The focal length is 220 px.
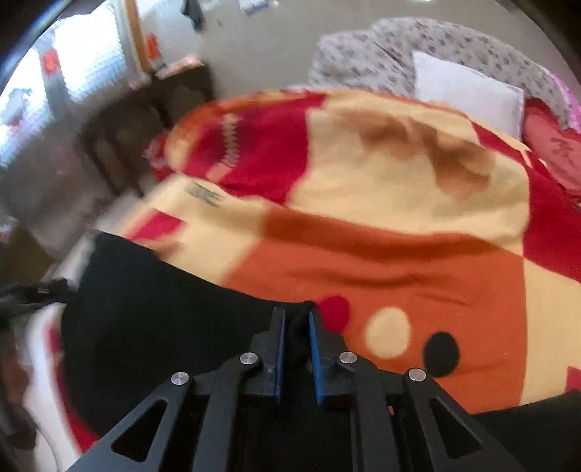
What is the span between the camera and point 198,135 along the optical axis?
1.053 feet

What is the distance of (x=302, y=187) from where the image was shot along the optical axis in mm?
223

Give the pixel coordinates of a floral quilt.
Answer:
[381, 47]

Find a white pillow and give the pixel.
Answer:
[468, 91]

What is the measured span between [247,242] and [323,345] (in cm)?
12.9

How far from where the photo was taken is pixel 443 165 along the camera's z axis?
165mm

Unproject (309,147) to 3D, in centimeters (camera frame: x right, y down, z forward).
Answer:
(2.0, -12.5, 23.1)

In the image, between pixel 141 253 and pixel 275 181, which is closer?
pixel 141 253

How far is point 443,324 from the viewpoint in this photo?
0.122 metres

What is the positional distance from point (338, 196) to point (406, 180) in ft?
0.229

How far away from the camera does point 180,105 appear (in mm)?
1440

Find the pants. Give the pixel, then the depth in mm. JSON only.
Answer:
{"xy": [153, 327], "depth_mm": 117}

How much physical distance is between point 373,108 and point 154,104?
7.505 ft

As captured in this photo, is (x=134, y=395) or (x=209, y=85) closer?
(x=134, y=395)

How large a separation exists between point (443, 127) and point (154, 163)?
67.25 inches

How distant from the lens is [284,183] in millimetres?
232

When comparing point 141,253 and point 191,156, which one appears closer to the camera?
point 141,253

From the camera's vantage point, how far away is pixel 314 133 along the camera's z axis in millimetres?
225

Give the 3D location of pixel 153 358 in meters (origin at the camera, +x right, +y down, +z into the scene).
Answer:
(-0.083, 0.061, 0.106)

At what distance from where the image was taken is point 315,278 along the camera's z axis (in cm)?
16.0
